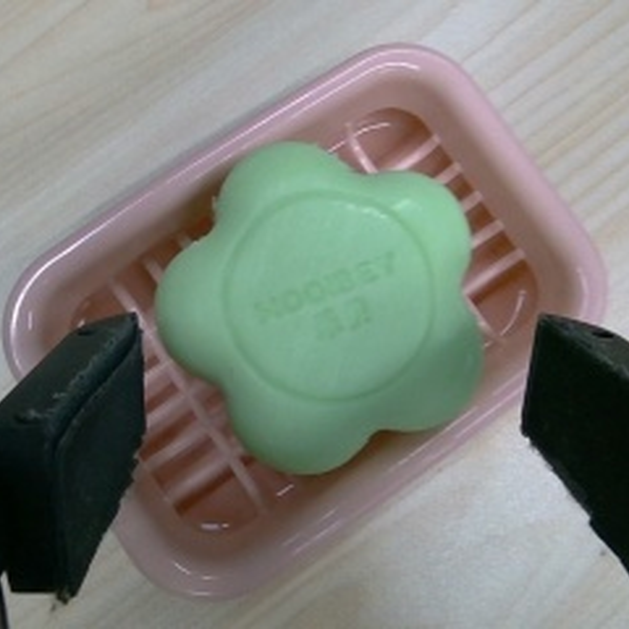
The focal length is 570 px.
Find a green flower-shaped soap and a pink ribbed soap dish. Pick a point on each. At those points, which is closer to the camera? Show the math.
Green flower-shaped soap: pixel (323, 305), depth ≈ 10.4 cm
Pink ribbed soap dish: pixel (543, 216), depth ≈ 13.0 cm
Comparison: 10.4 < 13.0
Closer to the camera: green flower-shaped soap
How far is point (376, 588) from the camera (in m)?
0.15
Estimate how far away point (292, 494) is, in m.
0.13
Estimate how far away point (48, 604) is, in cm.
14.6
